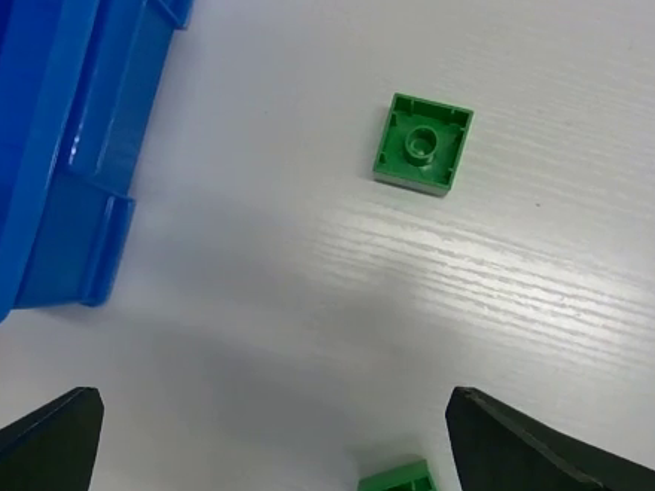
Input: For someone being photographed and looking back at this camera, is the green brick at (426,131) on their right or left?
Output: Left
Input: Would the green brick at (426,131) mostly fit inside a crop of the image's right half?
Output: Yes
